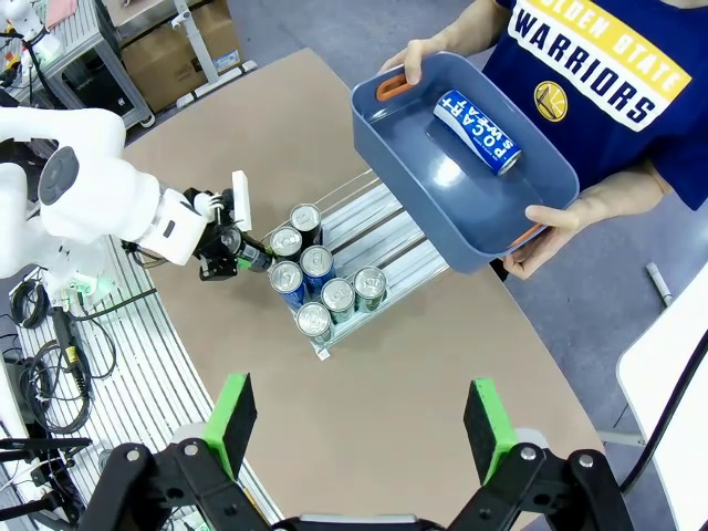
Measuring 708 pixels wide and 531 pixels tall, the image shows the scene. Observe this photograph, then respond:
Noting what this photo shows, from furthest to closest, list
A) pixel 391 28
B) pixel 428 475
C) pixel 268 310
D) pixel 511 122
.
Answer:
pixel 391 28 → pixel 268 310 → pixel 428 475 → pixel 511 122

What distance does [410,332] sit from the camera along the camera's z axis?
73.0 centimetres

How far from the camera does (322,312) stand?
1.958ft

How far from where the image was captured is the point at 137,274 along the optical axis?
2.966ft

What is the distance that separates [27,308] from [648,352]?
1.623m

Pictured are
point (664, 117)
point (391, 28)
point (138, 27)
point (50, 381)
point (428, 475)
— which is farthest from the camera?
point (391, 28)

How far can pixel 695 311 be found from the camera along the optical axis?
2.416 feet

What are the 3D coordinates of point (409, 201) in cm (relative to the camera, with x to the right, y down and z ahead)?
(7.5, -9.7, 51.6)

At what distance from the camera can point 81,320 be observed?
0.836 metres

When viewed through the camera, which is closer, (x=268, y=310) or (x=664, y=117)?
(x=664, y=117)

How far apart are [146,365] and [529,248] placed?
84.4 cm

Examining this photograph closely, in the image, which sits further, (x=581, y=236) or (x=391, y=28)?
(x=391, y=28)

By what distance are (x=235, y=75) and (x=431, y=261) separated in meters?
1.723

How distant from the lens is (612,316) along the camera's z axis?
1626 millimetres

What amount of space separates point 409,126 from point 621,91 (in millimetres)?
318

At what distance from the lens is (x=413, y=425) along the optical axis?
2.245 feet

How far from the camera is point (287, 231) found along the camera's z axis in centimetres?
65.2

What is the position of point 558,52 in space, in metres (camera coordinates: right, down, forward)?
(0.278, -0.302, 0.430)

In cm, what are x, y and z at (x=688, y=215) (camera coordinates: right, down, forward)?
(200.9, -36.2, 175.6)

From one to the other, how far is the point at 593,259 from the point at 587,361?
1.619 feet

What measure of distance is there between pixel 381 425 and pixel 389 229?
373mm

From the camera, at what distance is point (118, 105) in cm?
166.7
